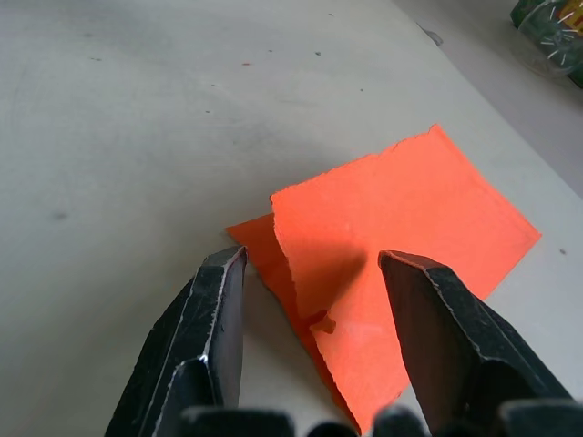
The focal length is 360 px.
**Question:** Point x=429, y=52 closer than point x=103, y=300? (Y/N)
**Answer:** N

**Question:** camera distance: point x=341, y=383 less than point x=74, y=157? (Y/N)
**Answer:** Y

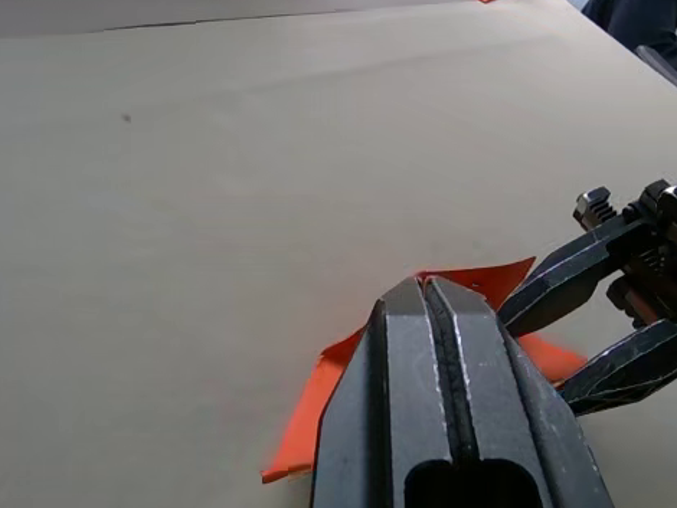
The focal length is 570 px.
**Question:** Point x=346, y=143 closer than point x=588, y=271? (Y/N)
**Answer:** N

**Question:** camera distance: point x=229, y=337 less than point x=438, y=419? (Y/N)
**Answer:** N

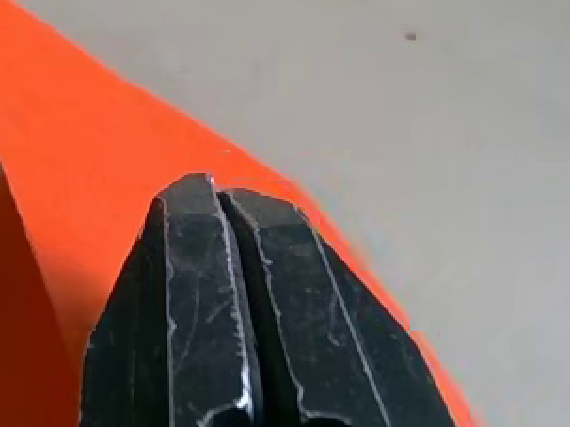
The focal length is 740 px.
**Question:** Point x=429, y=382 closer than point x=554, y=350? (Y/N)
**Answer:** Y

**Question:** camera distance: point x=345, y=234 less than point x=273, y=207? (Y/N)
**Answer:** N

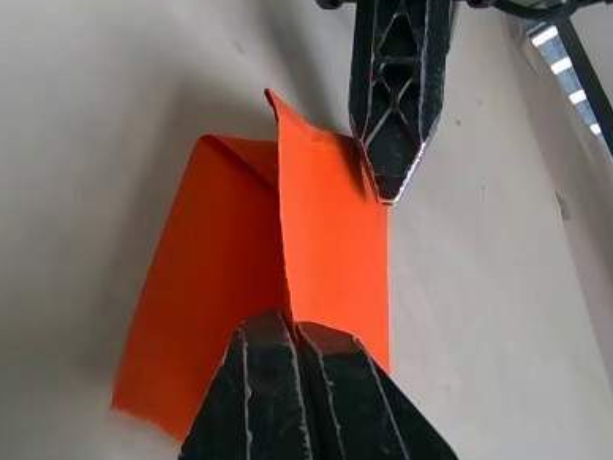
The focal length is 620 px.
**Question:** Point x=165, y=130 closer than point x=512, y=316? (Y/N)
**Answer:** Y

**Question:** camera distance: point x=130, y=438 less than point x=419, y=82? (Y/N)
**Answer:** Y

